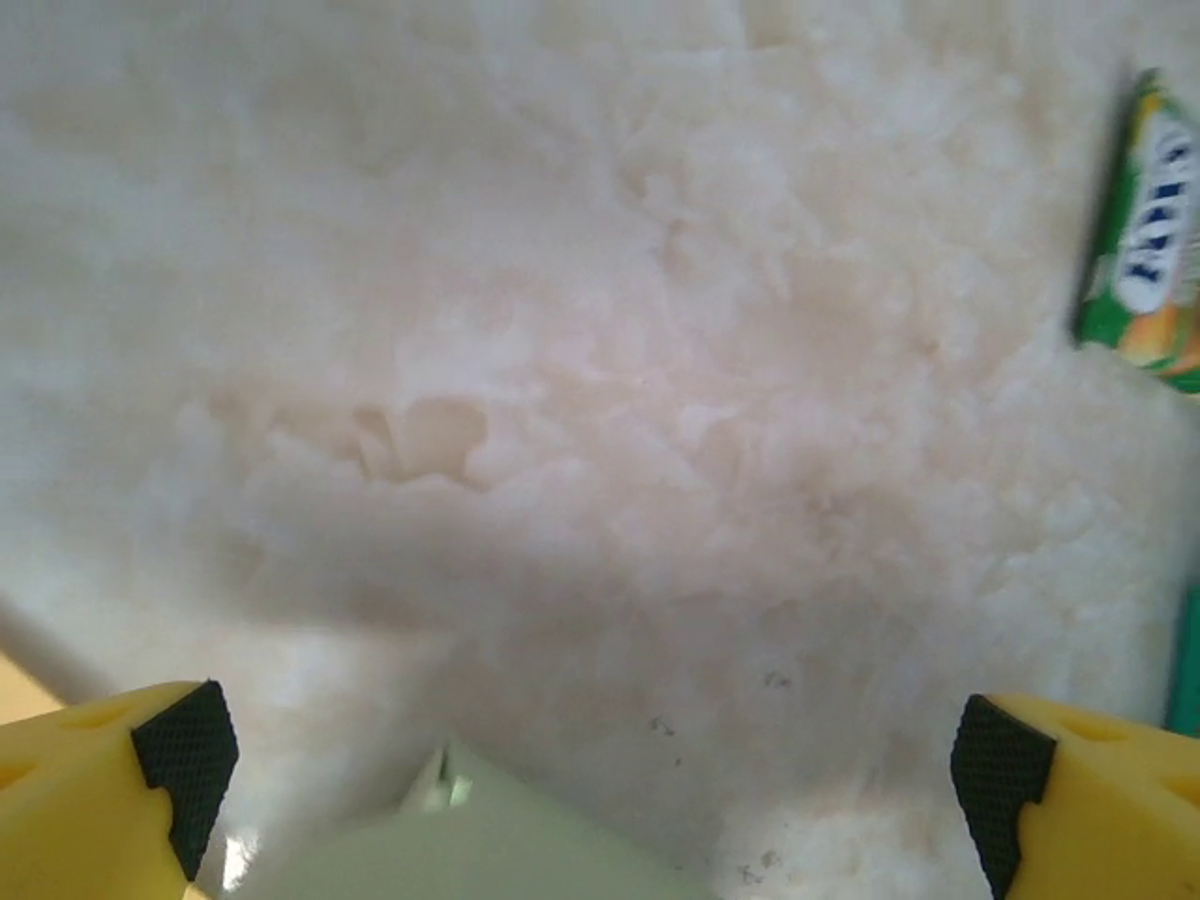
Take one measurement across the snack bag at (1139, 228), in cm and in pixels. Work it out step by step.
Real size ~ 14.9 cm
Endpoints: (1139, 81), (1139, 364)
Apparent size = 364 - 81 = 283 px
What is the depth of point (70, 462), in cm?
17.5
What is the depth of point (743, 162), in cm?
26.3
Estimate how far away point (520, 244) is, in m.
0.226
